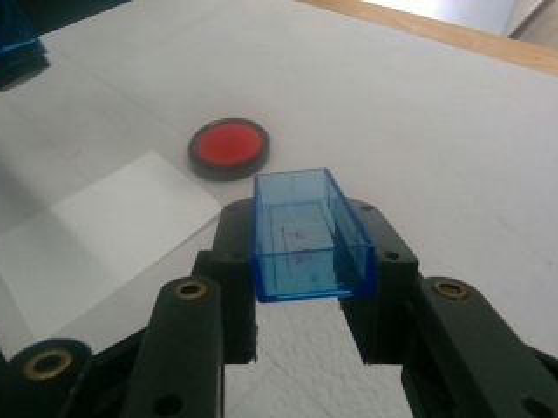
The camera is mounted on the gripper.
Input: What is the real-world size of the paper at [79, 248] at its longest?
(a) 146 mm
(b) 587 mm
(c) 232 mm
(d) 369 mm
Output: (a) 146 mm
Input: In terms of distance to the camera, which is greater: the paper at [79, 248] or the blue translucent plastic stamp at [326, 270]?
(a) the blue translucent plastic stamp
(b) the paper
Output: (b) the paper
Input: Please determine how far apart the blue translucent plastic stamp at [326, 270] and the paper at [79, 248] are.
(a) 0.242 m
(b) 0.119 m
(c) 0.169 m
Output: (a) 0.242 m
